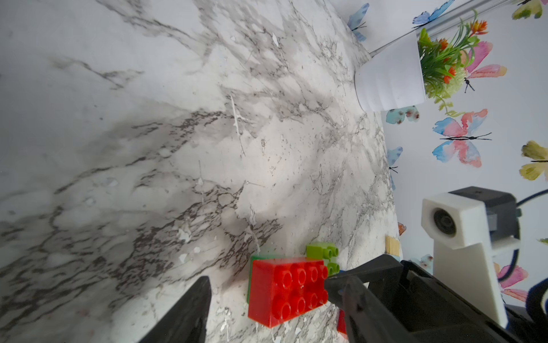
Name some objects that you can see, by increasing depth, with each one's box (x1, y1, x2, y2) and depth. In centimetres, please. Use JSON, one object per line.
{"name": "artificial flower plant", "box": [418, 11, 487, 117], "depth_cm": 33.5}
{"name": "white flower pot", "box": [354, 31, 426, 111], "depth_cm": 36.7}

